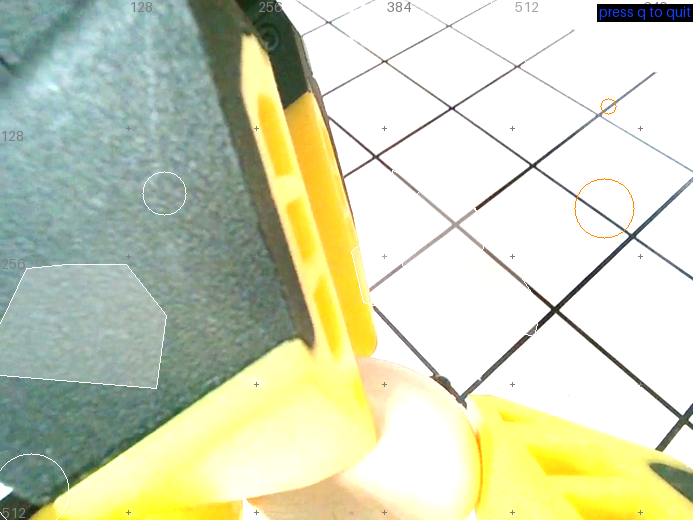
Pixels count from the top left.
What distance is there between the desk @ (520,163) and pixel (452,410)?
35.4 cm

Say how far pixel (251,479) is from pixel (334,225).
5.6 cm

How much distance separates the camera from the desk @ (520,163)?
38.4 cm

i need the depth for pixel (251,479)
6.4 cm

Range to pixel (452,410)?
8.0 cm

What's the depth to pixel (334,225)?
10.0 cm

